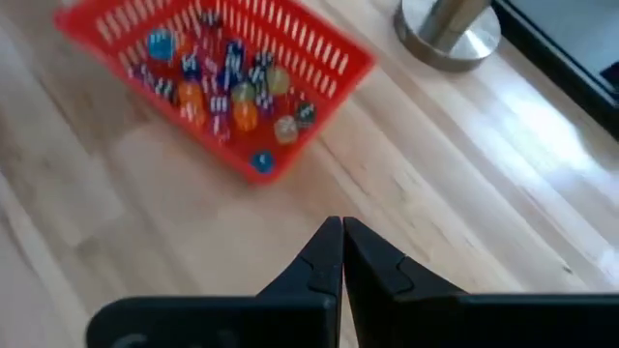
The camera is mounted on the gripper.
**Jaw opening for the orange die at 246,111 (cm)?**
1.7 centimetres

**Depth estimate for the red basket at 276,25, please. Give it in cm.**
22.3 centimetres

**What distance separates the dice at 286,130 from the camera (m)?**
0.219 metres

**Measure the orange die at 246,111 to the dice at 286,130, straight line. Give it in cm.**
3.2 centimetres

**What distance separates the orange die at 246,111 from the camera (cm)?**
21.9 centimetres

